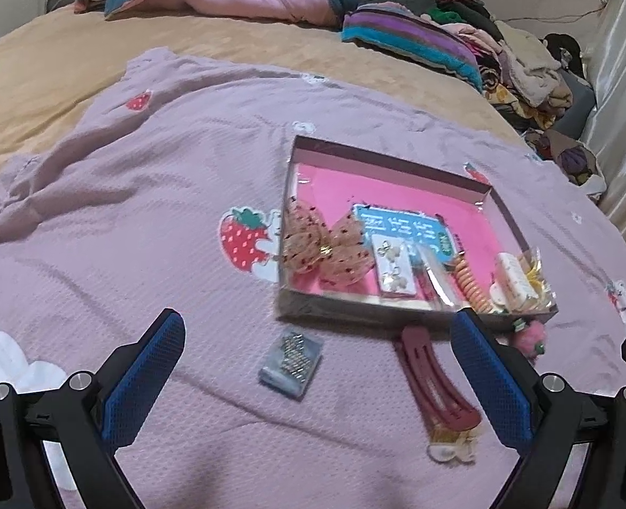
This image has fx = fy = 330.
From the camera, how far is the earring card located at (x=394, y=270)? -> Roughly 30.0 cm
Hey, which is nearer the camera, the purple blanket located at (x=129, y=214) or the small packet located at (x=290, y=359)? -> The small packet
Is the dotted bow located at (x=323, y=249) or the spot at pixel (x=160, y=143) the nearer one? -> The dotted bow located at (x=323, y=249)
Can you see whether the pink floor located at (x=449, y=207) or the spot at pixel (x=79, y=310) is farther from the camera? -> The pink floor located at (x=449, y=207)
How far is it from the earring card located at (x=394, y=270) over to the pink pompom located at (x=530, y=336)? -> Roughly 16.0 cm
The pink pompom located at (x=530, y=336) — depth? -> Roughly 27.0 cm
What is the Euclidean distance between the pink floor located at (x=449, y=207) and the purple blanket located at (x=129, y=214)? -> Roughly 39.5 cm
